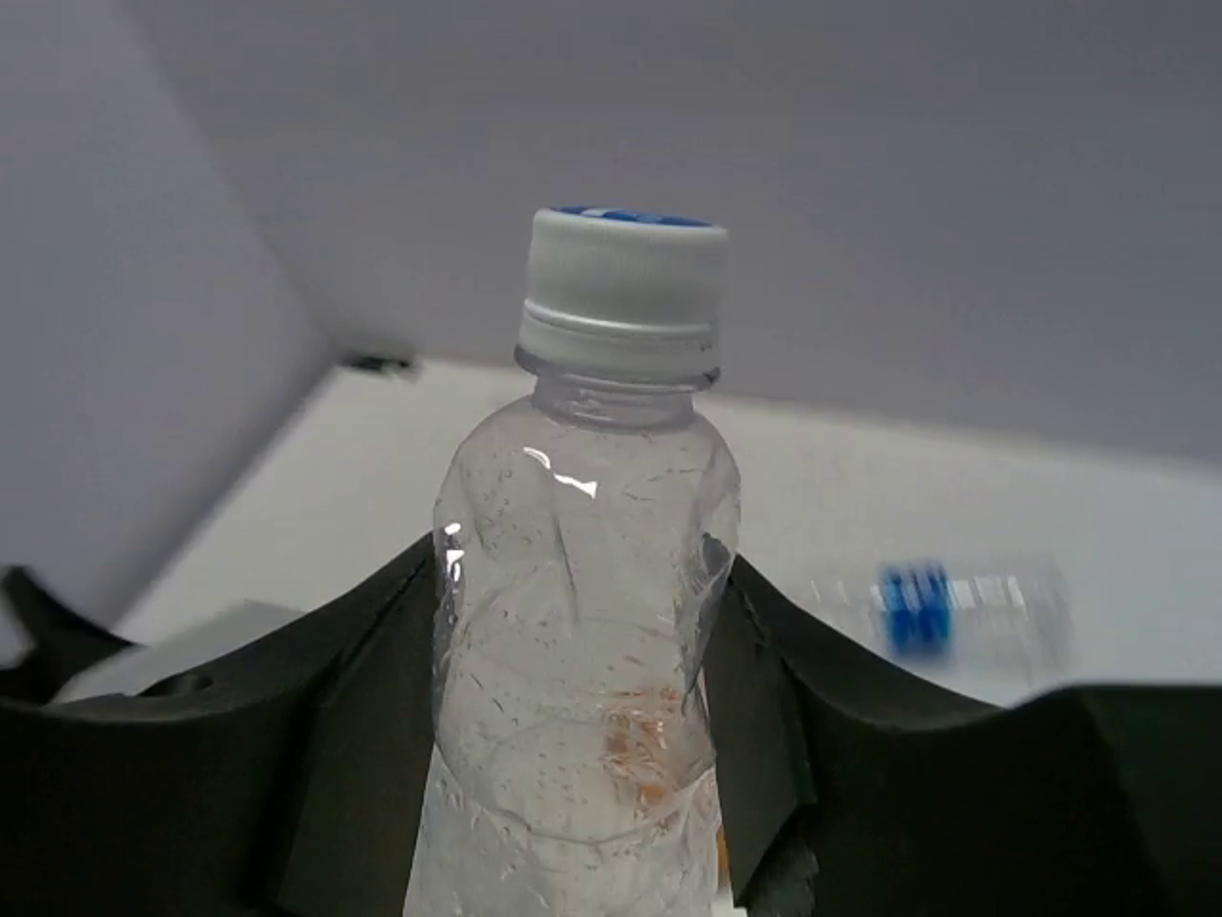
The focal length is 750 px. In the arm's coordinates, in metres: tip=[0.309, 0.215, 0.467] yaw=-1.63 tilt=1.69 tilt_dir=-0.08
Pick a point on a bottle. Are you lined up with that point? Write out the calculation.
Bottle: at (575, 726)
Going straight down, the gripper lands: below the image
Error right in the image ≈ 0.000 m
Error up in the image ≈ -0.034 m (measured parallel to the ground, though from here the point appears above the landing spot)
Image right, in the arm's axes = (cos(yaw), sin(yaw)) = (cos(-1.63), sin(-1.63)) = (-0.059, -0.998)
Image up, in the arm's axes = (-sin(yaw), cos(yaw)) = (0.998, -0.059)
Move = error right × image right + error up × image up = 0.000 × (-0.059, -0.998) + (-0.034) × (0.998, -0.059) = (-0.034, 0.002) m
Goal = tip + move = (0.309, 0.215) + (-0.034, 0.002) = (0.275, 0.217) m
Length of the move = √((-0.034)² + 0.002²) = 0.034 m
Lined up (within 0.02 m)? 0.034 ≥ 0.02, so no
